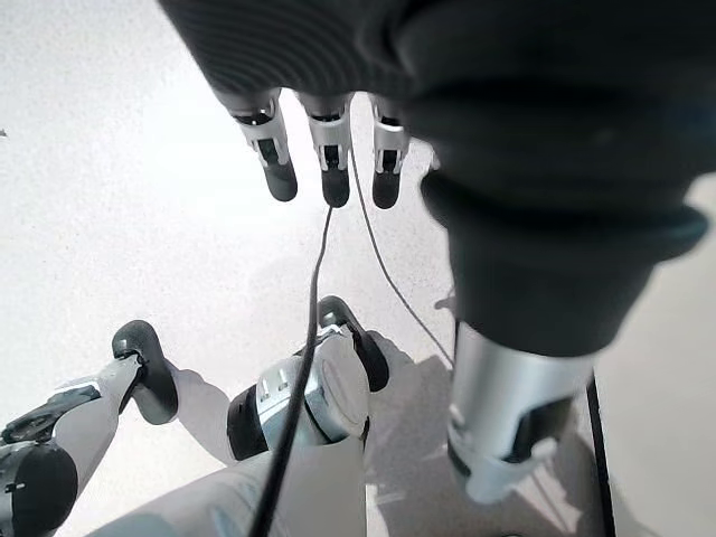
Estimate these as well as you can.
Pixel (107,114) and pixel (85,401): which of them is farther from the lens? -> pixel (107,114)
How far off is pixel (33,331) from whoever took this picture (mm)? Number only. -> 672
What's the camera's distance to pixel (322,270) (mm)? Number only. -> 640
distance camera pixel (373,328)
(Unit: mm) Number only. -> 642
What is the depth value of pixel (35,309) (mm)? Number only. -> 671
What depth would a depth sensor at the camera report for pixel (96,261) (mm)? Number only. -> 658
